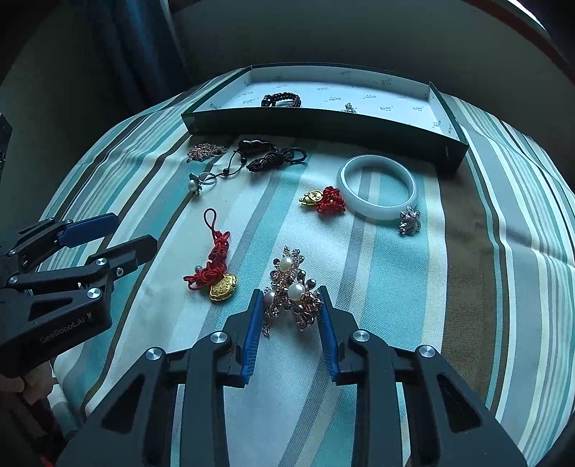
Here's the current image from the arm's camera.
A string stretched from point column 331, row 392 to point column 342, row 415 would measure 1.6 cm.
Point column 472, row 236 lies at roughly 13.2 cm from the camera.
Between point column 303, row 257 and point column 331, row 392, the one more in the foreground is point column 331, row 392.
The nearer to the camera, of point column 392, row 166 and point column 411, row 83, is point column 392, row 166.
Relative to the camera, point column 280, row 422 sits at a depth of 9.1 cm.
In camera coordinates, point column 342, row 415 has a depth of 9.0 cm.
